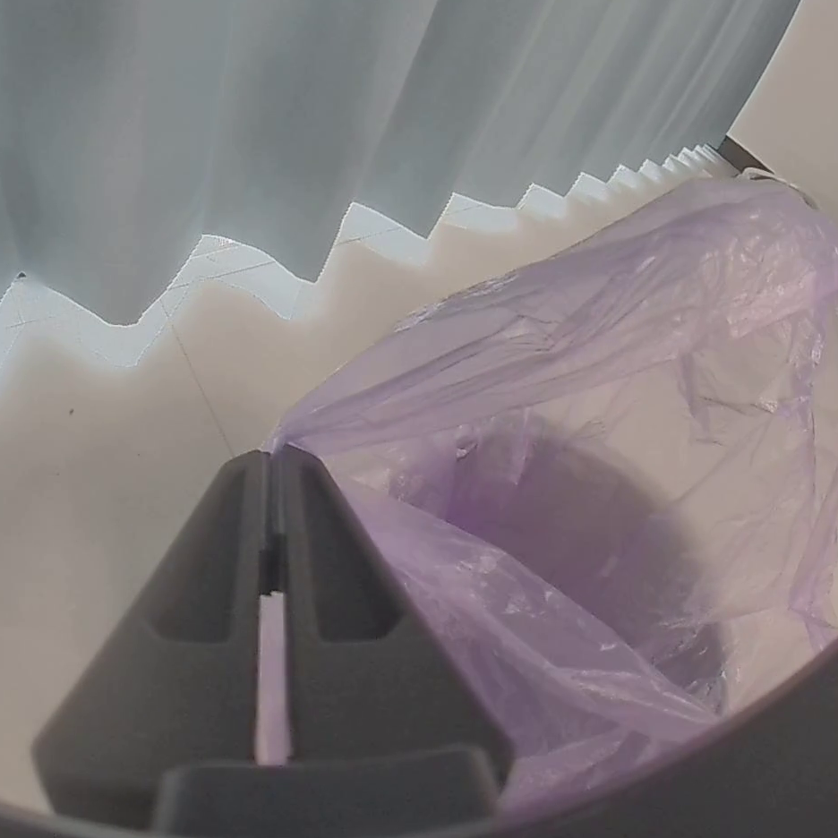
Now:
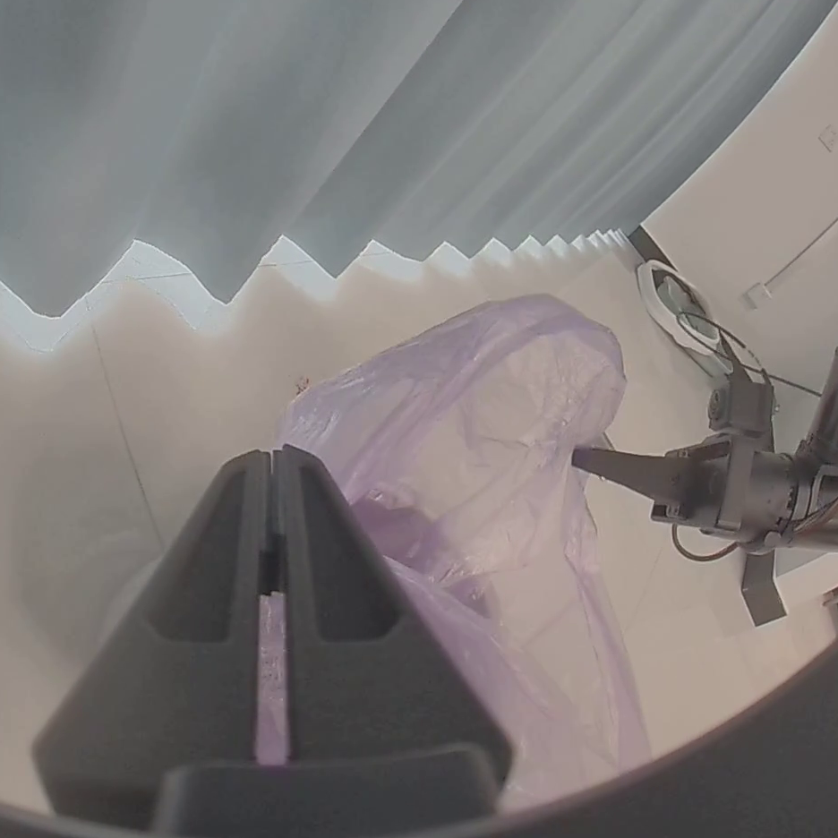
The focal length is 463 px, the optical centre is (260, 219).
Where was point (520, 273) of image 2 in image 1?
[619, 205]
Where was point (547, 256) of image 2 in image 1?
[642, 183]
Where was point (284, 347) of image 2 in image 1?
[385, 321]
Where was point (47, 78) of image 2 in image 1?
[62, 54]
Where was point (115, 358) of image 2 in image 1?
[204, 362]
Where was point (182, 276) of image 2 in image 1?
[261, 266]
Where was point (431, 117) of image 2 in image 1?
[488, 35]
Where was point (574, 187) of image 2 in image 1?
[654, 97]
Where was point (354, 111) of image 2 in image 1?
[403, 27]
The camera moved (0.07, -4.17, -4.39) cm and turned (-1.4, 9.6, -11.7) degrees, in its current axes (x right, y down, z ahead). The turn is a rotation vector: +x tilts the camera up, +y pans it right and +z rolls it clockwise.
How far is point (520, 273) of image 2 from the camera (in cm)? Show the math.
Match in image 1: (619, 205)
Lens distortion: too large to triangulate
Depth by eye ≈ 105.8 cm
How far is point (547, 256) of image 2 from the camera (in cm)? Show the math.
Match in image 1: (642, 183)
Lens distortion: too large to triangulate
Depth by eye ≈ 121.7 cm
